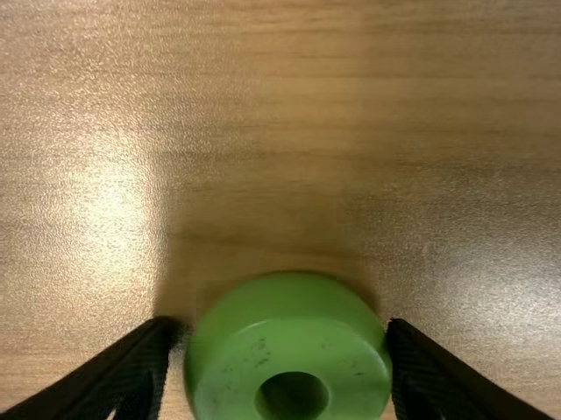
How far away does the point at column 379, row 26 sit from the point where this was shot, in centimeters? 7.2
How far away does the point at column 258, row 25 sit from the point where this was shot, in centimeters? 7.1
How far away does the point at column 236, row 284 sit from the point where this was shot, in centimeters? 9.2
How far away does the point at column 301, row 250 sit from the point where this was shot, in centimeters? 8.9
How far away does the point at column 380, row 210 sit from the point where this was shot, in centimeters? 8.7
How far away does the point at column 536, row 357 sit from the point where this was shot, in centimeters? 10.7
